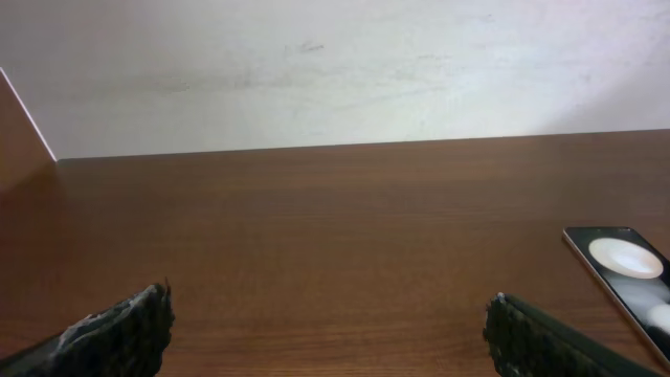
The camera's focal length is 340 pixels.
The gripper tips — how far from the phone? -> It measures 361 millimetres.
